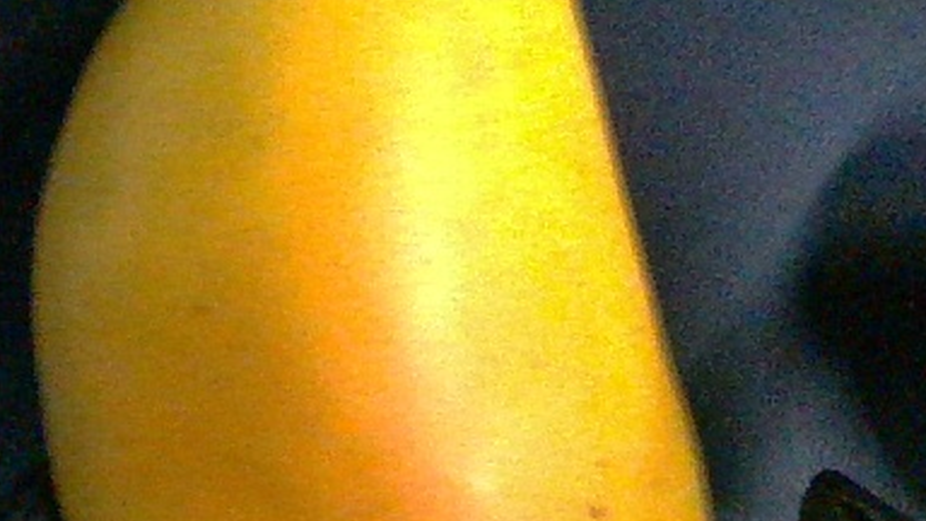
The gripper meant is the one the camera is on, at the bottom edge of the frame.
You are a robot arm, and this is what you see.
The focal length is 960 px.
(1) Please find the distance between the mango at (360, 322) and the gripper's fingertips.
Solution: That's about 3.7 centimeters.
